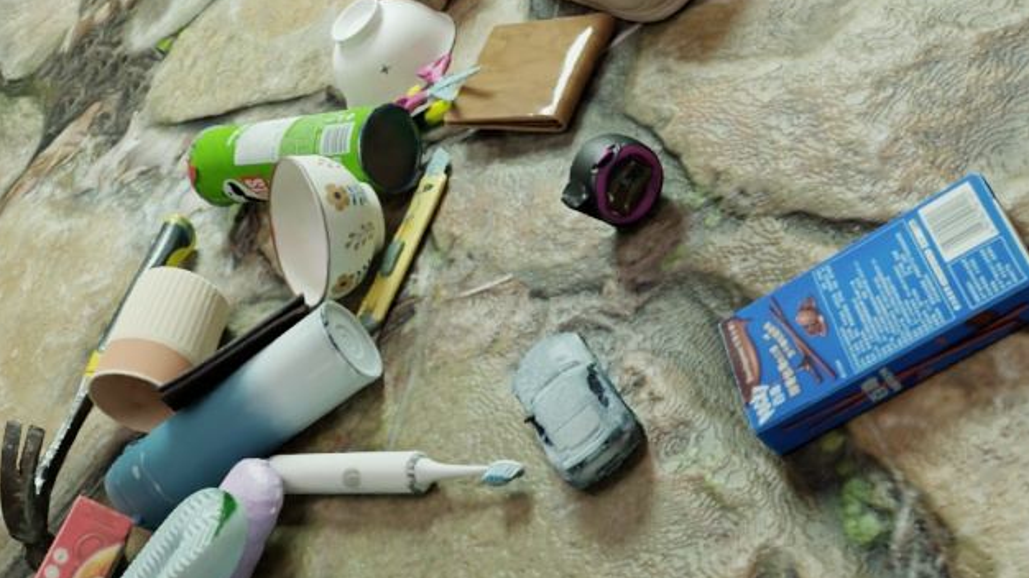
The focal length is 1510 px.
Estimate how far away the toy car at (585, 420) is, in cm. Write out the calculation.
Opposite edges: (531, 348), (614, 472)
Actual span across the line of sight ≈ 8.6 cm
Apparent span = sqrt((614 - 531)^2 + (472 - 348)^2) = 149 px
Distance = focal length * actual span / apparent span = 1510 * 8.6 / 149 = 87.2 cm
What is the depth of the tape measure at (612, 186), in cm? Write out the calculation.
Opposite edges: (572, 160), (659, 198)
Actual span across the line of sight ≈ 6.0 cm
Apparent span = sqrt((659 - 572)^2 + (198 - 160)^2) = 95 px
Distance = focal length * actual span / apparent span = 1510 * 6.0 / 95 = 95.4 cm
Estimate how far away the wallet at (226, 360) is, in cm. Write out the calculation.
Opposite edges: (165, 402), (310, 305)
Actual span across the line of sight ≈ 12.5 cm
Apparent span = sqrt((310 - 165)^2 + (402 - 305)^2) = 174 px
Distance = focal length * actual span / apparent span = 1510 * 12.5 / 174 = 108.5 cm
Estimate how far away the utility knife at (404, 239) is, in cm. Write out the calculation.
Opposite edges: (449, 155), (364, 327)
Actual span across the line of sight ≈ 14.2 cm
Apparent span = sqrt((449 - 364)^2 + (327 - 155)^2) = 192 px
Distance = focal length * actual span / apparent span = 1510 * 14.2 / 192 = 111.7 cm
